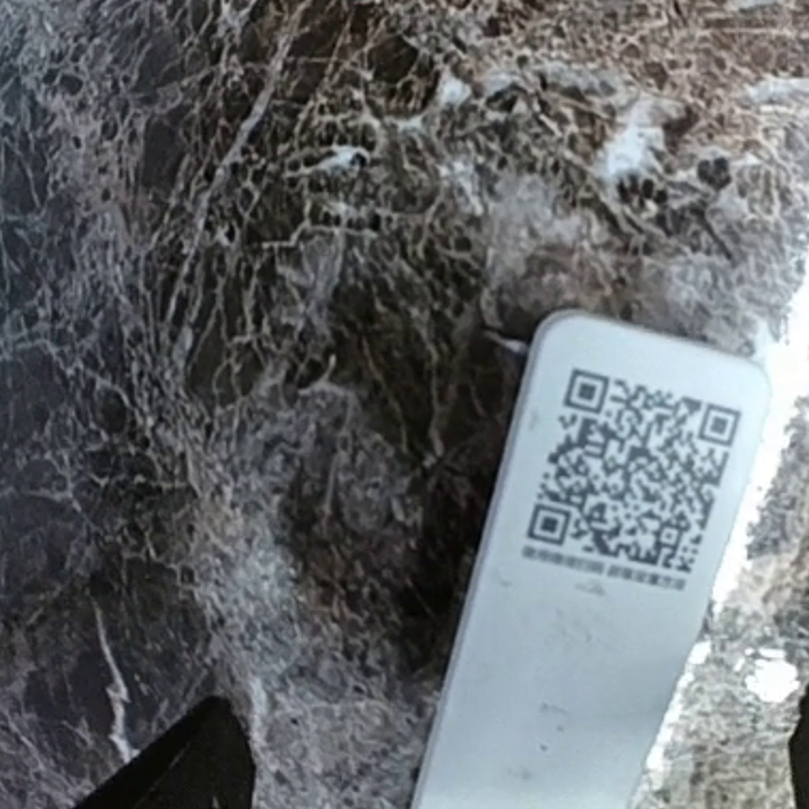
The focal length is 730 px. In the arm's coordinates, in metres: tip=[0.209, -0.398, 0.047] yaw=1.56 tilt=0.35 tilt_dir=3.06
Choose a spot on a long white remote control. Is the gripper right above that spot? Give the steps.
Long white remote control: at (637, 427)
Going straight down, the gripper lands at: (522, 697)
Error right in the picture ≈ 0.017 m
Error up in the picture ≈ 0.042 m
Picture right, in the arm's axes = (cos(yaw), sin(yaw)) = (cos(1.56), sin(1.56)) = (0.011, 1.000)
Picture up, in the arm's axes = (-sin(yaw), cos(yaw)) = (-1.000, 0.011)
Move = error right × picture right + error up × picture up = 0.017 × (0.011, 1.000) + 0.042 × (-1.000, 0.011) = (-0.042, 0.017) m
New position = tip + move = (0.209, -0.398) + (-0.042, 0.017) = (0.167, -0.381) m
Length of the move = √((-0.042)² + 0.017²) = 0.045 m
Lined up (within 0.02 m)? 0.045 ≥ 0.02, so no
